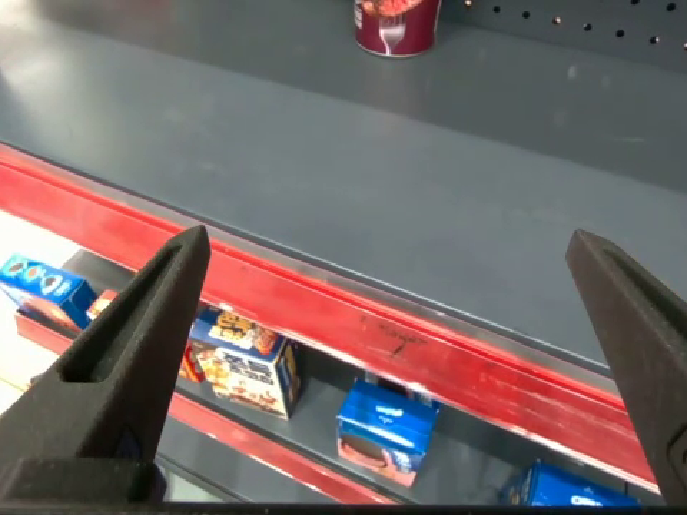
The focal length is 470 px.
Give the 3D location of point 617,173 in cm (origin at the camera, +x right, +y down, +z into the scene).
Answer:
(19.0, -5.8, 31.9)

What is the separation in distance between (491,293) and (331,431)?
37.6cm

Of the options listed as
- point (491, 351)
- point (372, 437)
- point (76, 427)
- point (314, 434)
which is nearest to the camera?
point (76, 427)

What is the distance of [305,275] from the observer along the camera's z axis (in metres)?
0.261

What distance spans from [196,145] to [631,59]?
0.365 meters

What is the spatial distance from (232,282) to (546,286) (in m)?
0.178

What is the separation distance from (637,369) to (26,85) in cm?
43.5

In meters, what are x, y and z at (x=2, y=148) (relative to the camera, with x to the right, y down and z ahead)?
(-0.226, -0.073, 0.319)

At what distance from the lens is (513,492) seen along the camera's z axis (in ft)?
1.524

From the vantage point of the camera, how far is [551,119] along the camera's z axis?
1.154 feet

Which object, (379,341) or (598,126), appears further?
(598,126)

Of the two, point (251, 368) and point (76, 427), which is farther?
point (251, 368)

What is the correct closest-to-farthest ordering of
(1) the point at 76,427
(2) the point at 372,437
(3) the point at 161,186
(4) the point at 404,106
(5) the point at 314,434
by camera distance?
(1) the point at 76,427
(3) the point at 161,186
(4) the point at 404,106
(2) the point at 372,437
(5) the point at 314,434

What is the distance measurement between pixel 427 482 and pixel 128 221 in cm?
43.1

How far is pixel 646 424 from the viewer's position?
0.290ft

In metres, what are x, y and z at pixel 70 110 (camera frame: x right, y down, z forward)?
(-0.196, -0.106, 0.344)

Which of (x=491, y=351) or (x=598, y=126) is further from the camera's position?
(x=598, y=126)

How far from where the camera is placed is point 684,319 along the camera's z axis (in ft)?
0.282

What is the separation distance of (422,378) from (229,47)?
31.0 centimetres

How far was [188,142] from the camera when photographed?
322 millimetres

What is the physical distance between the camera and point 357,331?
264mm

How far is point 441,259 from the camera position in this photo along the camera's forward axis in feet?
0.877

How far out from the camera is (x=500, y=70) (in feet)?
1.280
